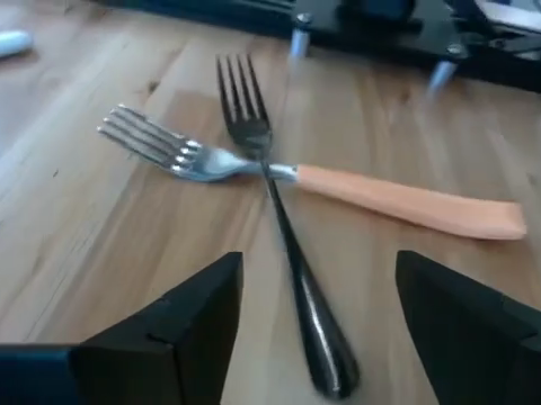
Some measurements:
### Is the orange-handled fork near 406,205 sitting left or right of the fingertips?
right

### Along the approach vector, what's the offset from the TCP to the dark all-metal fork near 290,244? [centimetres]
4.0 centimetres

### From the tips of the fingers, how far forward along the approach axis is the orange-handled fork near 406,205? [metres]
0.062 metres

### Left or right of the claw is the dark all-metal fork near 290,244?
left

